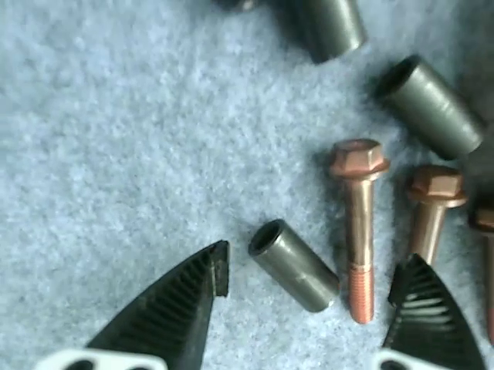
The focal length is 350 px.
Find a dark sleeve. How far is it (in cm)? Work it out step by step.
Location: (296, 264)
Opposite edges: (258, 229), (330, 301)
Size in the image = sqrt((330 - 258)^2 + (301 - 229)^2) = 102 px
Real size ≈ 3.7 cm
Distance = focal length * real size / size in the image = 350 * 3.7 / 102 = 12.7 cm
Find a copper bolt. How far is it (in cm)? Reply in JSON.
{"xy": [359, 224], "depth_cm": 12.4}
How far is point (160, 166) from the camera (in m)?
0.122
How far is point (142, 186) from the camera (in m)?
0.123
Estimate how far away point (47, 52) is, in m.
0.108
